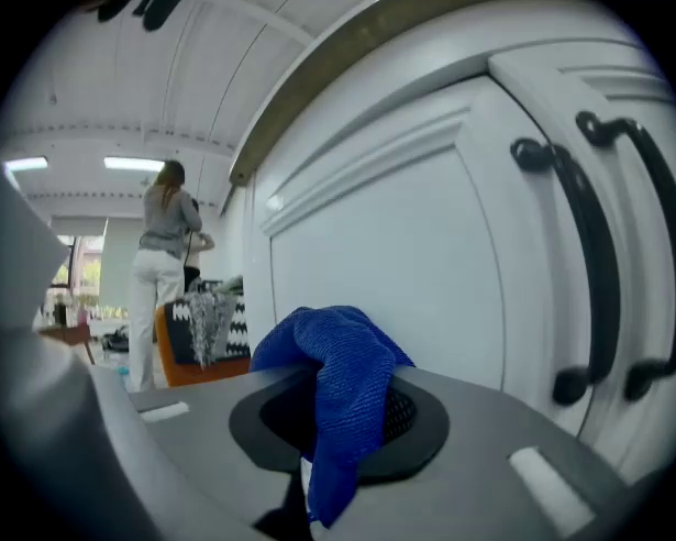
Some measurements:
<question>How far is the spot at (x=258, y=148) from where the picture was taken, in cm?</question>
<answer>20.0</answer>
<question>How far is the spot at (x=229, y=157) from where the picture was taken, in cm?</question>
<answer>197.6</answer>
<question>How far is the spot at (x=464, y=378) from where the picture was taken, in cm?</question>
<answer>5.8</answer>
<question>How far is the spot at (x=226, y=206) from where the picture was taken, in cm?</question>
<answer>317.0</answer>
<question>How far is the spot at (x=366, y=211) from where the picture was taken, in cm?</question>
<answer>10.1</answer>
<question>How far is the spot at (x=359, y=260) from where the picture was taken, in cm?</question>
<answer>10.3</answer>
